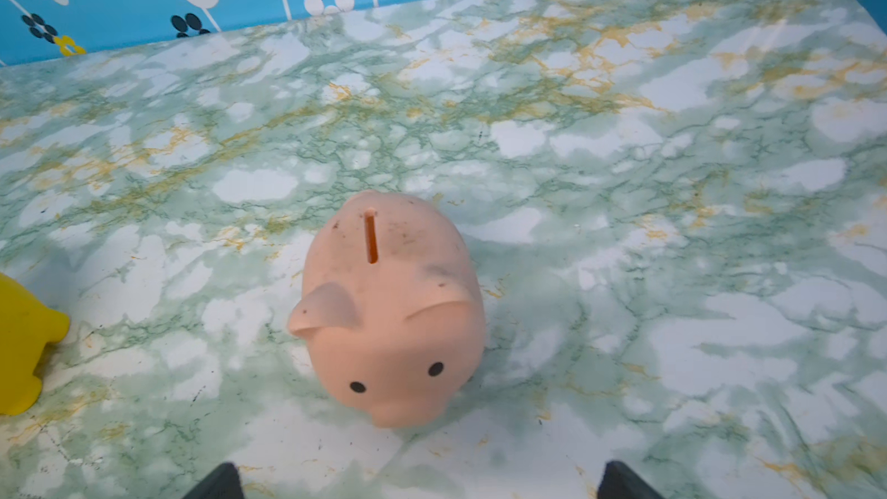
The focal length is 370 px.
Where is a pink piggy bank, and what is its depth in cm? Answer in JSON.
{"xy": [393, 313], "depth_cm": 16.1}
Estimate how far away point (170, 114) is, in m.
0.417
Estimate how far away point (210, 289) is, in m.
0.301
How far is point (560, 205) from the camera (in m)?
0.291
